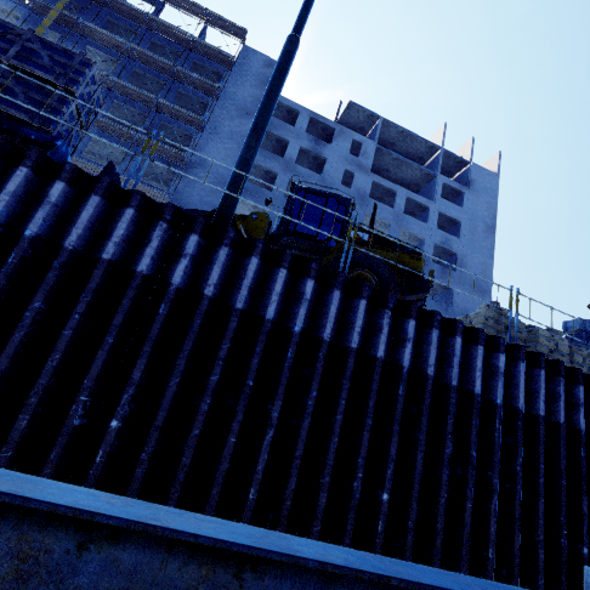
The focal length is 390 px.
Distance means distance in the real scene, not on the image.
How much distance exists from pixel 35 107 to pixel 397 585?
8.46 meters

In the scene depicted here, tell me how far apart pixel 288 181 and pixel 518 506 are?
32.7 meters

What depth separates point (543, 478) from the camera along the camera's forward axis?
6.82 metres

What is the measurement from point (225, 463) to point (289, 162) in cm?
3440

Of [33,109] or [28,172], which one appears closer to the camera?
[28,172]

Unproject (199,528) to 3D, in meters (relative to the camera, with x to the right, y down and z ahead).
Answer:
(-0.31, 0.78, 1.31)

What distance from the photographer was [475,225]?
4175 cm

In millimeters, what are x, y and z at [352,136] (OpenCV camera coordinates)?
(6028, -16402, 39808)

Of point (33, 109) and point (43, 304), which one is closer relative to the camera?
point (43, 304)

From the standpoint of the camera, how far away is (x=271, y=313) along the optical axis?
240 inches

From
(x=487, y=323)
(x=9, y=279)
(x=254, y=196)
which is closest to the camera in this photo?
(x=9, y=279)

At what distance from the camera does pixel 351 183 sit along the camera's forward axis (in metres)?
41.1

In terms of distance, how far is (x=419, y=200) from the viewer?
4018cm

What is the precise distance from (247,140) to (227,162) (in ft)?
92.7

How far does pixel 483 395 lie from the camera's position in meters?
7.11

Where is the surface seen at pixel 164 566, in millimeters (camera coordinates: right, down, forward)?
(-429, 895, 1303)

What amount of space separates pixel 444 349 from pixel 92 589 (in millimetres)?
6775

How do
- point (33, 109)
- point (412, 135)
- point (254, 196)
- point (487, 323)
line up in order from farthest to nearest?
1. point (412, 135)
2. point (254, 196)
3. point (487, 323)
4. point (33, 109)

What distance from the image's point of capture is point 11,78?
679 cm

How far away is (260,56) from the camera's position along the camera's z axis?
38962 millimetres

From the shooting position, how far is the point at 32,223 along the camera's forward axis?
5.39 metres

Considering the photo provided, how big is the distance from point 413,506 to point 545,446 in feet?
10.4

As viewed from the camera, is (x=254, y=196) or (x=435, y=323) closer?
(x=435, y=323)
